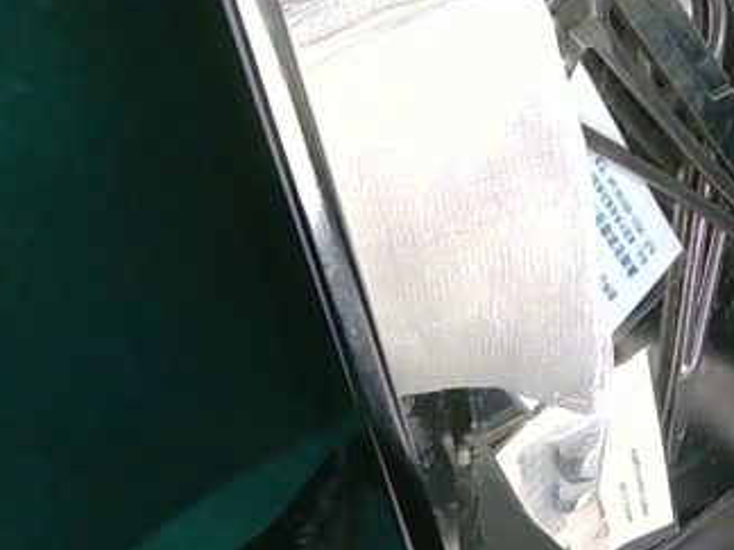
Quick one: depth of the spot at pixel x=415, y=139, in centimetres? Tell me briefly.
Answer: The spot at pixel x=415, y=139 sits 11.9 centimetres from the camera.
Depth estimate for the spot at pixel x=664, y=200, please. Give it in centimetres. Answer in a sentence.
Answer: The camera is separated from the spot at pixel x=664, y=200 by 17.4 centimetres.
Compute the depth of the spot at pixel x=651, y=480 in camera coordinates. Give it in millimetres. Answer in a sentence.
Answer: The camera sees the spot at pixel x=651, y=480 at a depth of 204 millimetres.
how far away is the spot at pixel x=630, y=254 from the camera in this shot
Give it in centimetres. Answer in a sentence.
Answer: The z-distance from the camera to the spot at pixel x=630, y=254 is 17.3 centimetres.
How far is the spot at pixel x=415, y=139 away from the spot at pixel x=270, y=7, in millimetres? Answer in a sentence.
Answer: Taking depth into account, the spot at pixel x=415, y=139 and the spot at pixel x=270, y=7 are 31 millimetres apart.
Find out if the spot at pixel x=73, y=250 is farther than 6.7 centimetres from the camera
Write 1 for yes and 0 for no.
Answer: 1
